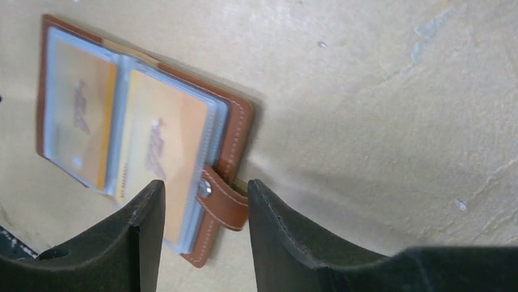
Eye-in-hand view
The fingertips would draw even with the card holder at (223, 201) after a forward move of 0.006 m.
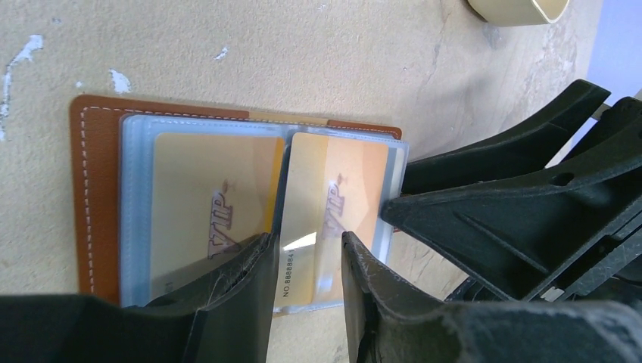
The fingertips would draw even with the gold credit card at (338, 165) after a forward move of 0.032 m.
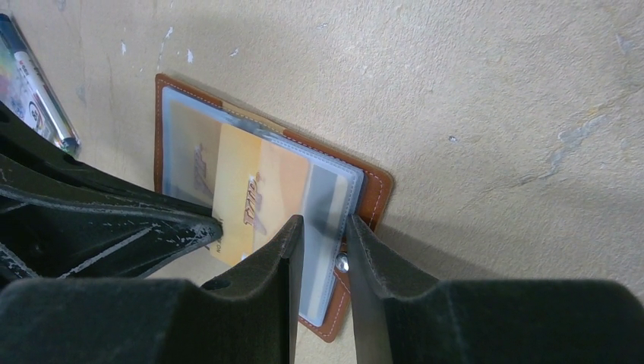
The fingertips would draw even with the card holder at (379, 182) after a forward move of 0.008 m.
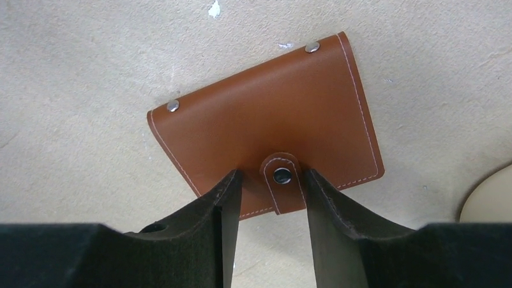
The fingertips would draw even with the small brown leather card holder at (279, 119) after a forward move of 0.014 m.
